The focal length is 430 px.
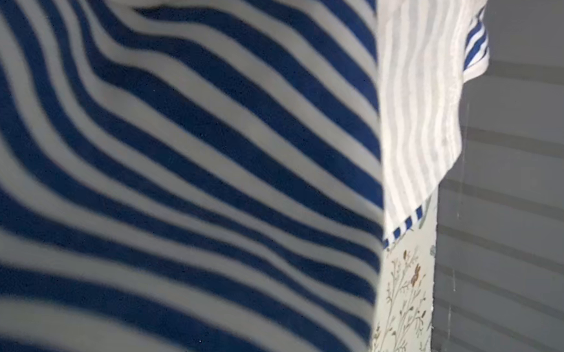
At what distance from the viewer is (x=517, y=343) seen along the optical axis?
0.497m

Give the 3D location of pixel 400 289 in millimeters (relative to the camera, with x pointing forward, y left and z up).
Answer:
(351, -89, -83)

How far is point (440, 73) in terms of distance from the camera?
180 mm

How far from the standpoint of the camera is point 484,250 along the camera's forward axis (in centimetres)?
44.7

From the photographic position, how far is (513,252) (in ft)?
1.406

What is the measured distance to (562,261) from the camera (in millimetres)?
404

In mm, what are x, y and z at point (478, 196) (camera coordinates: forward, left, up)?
(414, -172, -18)

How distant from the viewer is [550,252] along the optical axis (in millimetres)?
406

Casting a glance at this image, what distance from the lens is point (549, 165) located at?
36.1cm

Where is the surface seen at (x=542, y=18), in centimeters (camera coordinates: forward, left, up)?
(30.5, -16.5, 9.5)

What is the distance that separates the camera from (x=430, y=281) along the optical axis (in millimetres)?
429

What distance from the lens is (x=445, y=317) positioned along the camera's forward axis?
54.3 centimetres
